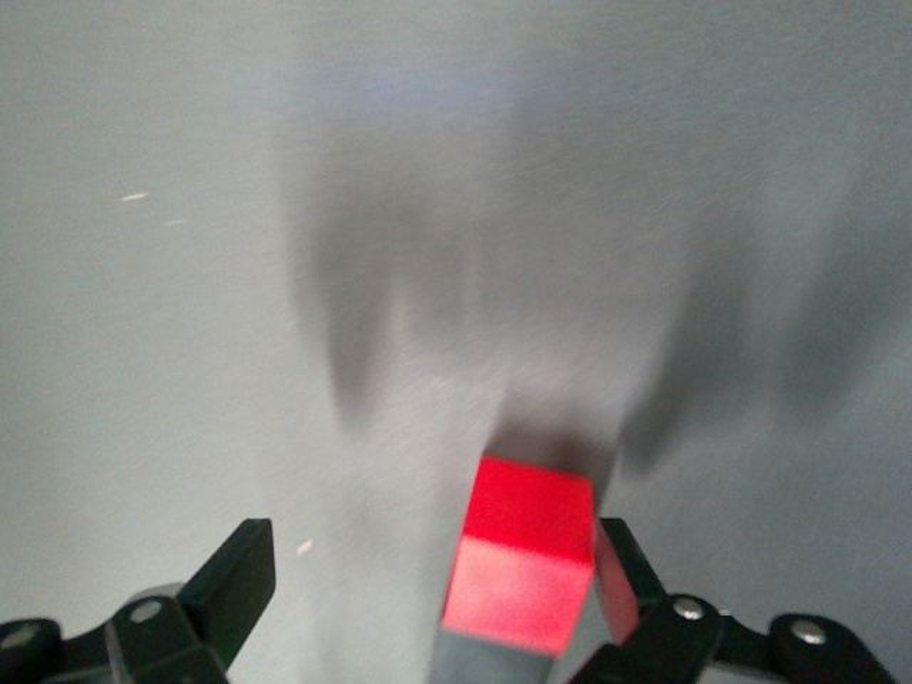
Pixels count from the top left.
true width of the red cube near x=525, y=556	33 millimetres.
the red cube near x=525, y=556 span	48 millimetres.
